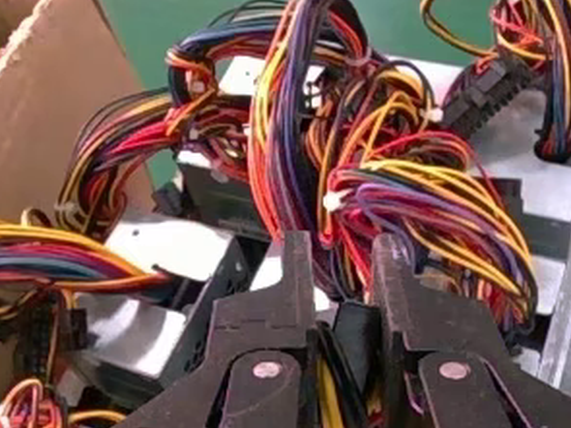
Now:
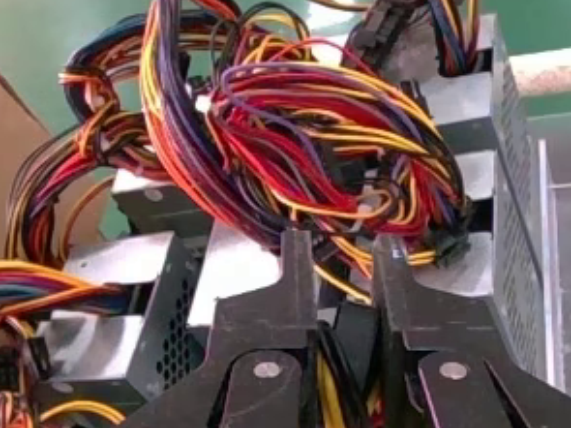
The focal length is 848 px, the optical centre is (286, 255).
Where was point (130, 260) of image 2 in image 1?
[184, 246]
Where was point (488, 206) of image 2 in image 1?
[547, 322]
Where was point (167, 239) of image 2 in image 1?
[226, 238]
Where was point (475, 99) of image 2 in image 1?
[562, 196]
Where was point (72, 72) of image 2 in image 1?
[182, 58]
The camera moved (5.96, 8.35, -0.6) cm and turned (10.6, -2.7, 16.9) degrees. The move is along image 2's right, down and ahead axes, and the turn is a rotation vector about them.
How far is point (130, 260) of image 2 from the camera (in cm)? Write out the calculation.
Same point in image 1: (184, 246)
Lens distortion: small
Without the rotation = (184, 246) rotated by (-10.6, 2.7, -16.9) degrees = (247, 427)
Shift in y = 427 - 260 = 167 px
Pixels from centre = 427 - 255 = 172 px
Depth = (focal length * move down - pixels from centre * move ahead) / shift = (848 * 8.35 - 172 * (-0.6)) / 167 = (7080.8 - (-103.2)) / 167 = 7184 / 167 = 43.0 cm
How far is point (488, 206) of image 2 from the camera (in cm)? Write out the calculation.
Same point in image 1: (547, 322)
Lens distortion: small
Without the rotation = (547, 322) rotated by (-10.6, 2.7, -16.9) degrees = (630, 395)
Shift in y = 395 - 206 = 189 px
Pixels from centre = 395 - 255 = 140 px
Depth = (focal length * move down - pixels from centre * move ahead) / shift = (848 * 8.35 - 140 * (-0.6)) / 189 = (7080.8 - (-84)) / 189 = 7164.8 / 189 = 37.9 cm
